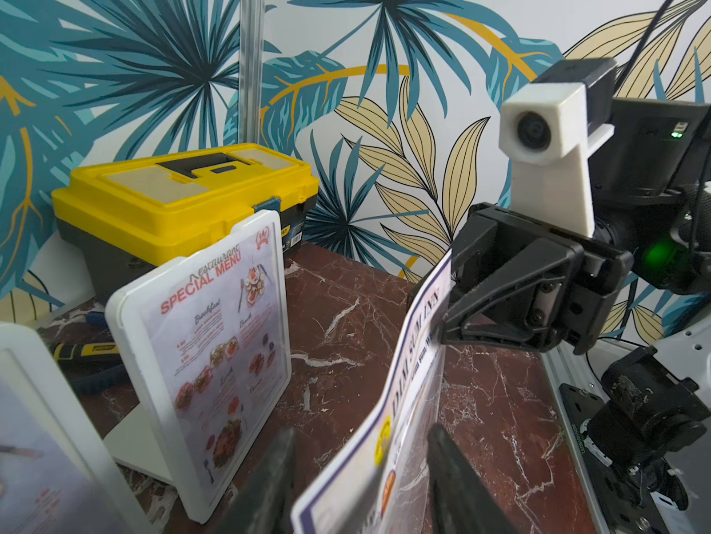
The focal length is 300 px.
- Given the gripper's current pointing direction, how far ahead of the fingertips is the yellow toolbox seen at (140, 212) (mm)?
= 240
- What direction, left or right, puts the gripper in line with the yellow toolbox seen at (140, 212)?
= left
